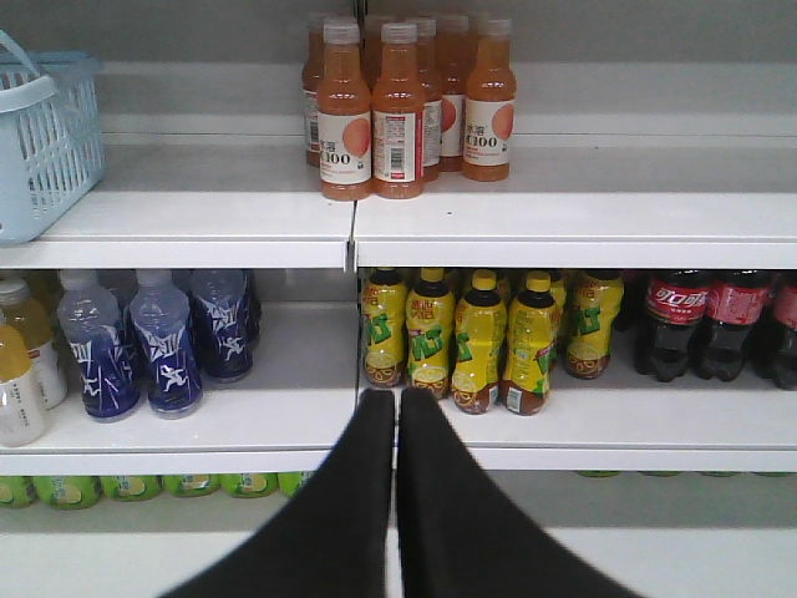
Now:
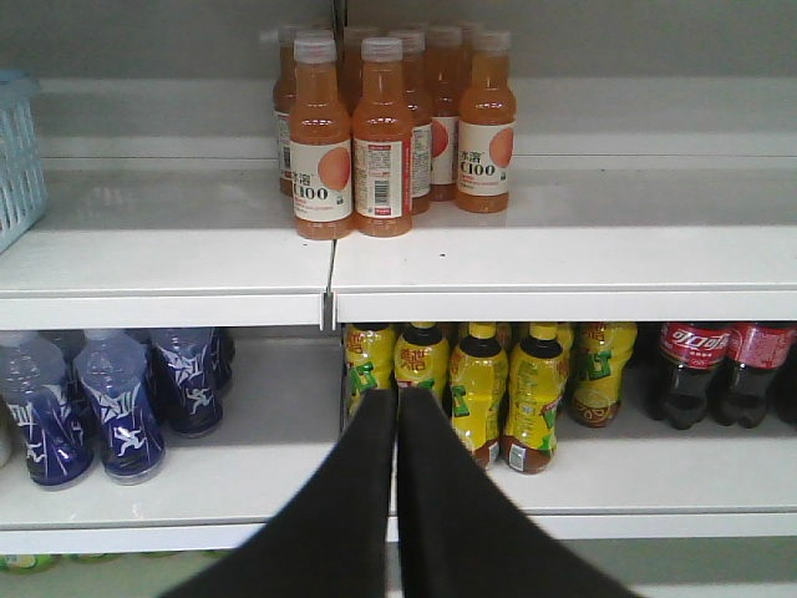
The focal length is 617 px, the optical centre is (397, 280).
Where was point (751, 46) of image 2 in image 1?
[731, 35]
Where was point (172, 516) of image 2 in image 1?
[210, 443]
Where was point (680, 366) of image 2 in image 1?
[663, 323]
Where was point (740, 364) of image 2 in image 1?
[718, 322]
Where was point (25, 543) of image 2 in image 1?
[79, 465]
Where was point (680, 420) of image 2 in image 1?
[663, 372]
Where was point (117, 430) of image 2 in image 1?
[163, 368]
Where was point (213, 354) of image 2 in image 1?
[244, 310]
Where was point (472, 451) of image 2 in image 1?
[474, 393]
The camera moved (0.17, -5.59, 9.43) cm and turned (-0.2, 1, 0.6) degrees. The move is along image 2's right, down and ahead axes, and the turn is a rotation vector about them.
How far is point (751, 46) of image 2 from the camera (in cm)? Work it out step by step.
In image 1: (731, 35)
Lens distortion: small
With the camera's turn undone = (731, 35) rotated by (0.2, -1, -0.6) degrees = (715, 31)
Parallax in x = 715 - 751 = -36 px
Pixels from centre = 715 - 397 = 318 px
Depth = (focal length · move right - pixels from centre · move ahead) / parallax = (617 · 0.17 - 318 · 9.43) / (-36) = (104.89 - 2998.74) / (-36) = -2893.85 / (-36) = 80.4 cm
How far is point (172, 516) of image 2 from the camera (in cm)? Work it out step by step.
In image 1: (210, 443)
Lens distortion: small
With the camera's turn undone = (210, 443) rotated by (0.2, -1, -0.6) degrees = (200, 444)
Parallax in y = 444 - 516 = -72 px
Pixels from centre = 444 - 280 = 164 px
Depth = (focal length · move down - pixels from centre · move ahead) / parallax = (617 · (-5.59) - 164 · 9.43) / (-72) = (-3449.03 - 1546.52) / (-72) = -4995.55 / (-72) = 69.4 cm
